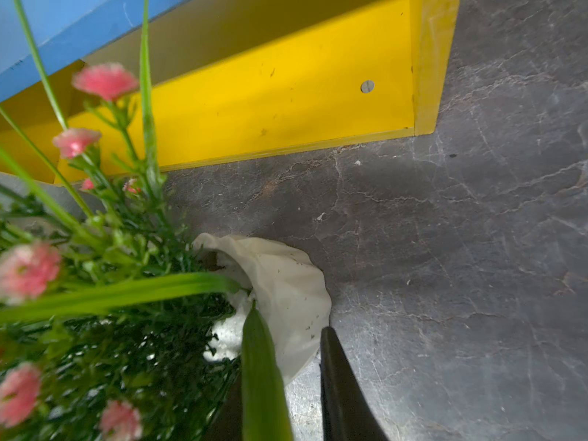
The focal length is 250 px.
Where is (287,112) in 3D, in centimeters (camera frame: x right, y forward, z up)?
(-0.6, 21.0, 8.7)

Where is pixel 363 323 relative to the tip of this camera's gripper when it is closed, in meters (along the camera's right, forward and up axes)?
(0.048, 0.072, -0.017)

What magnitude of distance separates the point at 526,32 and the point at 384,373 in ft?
0.723

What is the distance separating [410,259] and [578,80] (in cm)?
13.3

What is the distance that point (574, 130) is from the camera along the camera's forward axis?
140 mm

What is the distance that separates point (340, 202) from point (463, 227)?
0.079 meters

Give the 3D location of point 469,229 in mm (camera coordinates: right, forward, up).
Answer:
(107, 153, -5)

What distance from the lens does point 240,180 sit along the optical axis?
23.2 centimetres

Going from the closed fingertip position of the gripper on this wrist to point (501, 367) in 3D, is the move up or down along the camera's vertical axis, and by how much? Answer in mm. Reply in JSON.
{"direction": "down", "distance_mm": 26}

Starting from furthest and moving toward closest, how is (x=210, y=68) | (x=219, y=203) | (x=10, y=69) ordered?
(x=210, y=68) > (x=219, y=203) > (x=10, y=69)

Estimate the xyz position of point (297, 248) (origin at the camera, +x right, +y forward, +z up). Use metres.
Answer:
(0.003, 0.186, -0.019)

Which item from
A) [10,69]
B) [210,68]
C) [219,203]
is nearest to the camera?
[10,69]

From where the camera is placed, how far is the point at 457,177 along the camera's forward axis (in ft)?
0.523

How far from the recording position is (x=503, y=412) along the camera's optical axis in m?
0.135

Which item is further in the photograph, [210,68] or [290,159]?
[210,68]

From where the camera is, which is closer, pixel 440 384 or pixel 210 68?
pixel 440 384

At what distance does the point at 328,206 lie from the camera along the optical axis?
7.57 inches

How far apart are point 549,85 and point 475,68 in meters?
0.040

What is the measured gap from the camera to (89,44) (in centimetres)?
10.9

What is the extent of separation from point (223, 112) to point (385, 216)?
178mm

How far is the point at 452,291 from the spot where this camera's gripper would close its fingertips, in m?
0.111

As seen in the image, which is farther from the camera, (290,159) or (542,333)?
(290,159)

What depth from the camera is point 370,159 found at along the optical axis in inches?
7.26

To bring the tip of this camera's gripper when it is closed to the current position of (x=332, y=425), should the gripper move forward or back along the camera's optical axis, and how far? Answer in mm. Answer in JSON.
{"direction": "back", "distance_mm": 34}

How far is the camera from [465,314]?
147 millimetres

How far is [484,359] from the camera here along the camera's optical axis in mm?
141

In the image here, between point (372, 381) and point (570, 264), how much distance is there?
124mm
